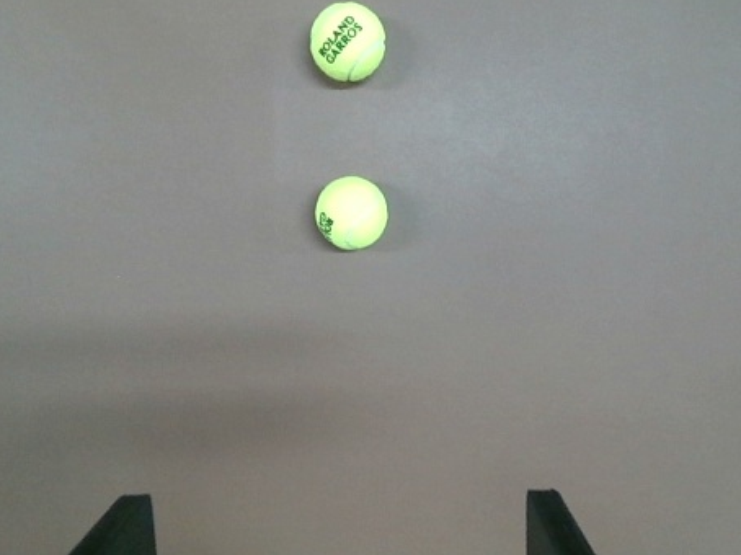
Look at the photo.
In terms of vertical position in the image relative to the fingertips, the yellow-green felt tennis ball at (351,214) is further up.
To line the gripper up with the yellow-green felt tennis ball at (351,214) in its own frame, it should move 1.3 centimetres left and 6.5 centimetres up.
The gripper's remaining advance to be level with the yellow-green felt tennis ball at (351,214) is 41.4 centimetres.
